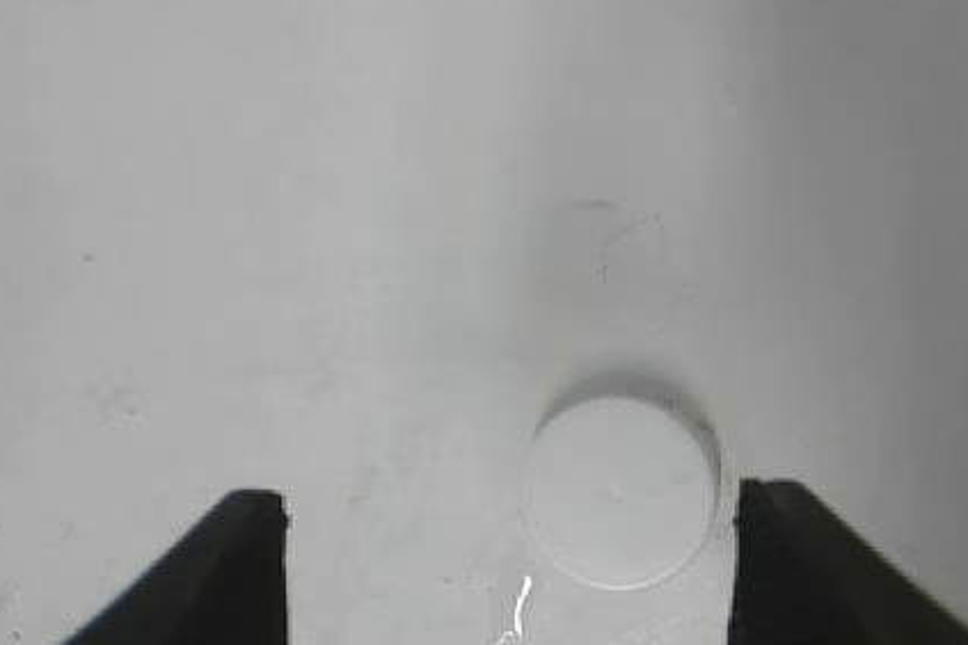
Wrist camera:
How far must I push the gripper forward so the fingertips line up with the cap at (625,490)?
90 millimeters.
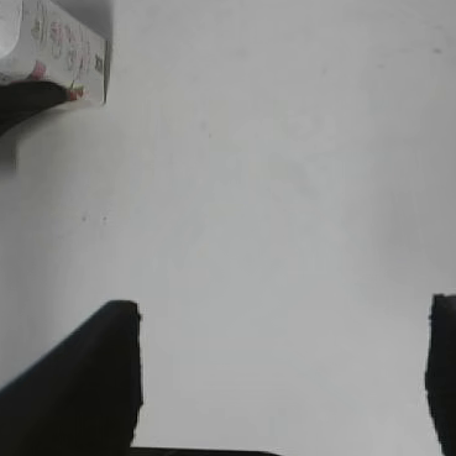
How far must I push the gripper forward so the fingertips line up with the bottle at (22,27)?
261 millimeters.
